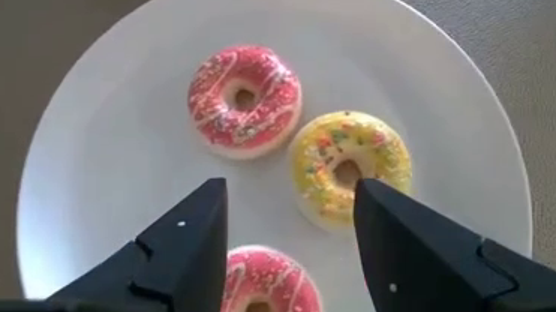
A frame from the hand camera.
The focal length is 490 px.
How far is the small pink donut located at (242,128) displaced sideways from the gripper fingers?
Left: 0.6 inches
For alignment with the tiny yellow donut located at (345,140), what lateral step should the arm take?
Right: 1.0 inches
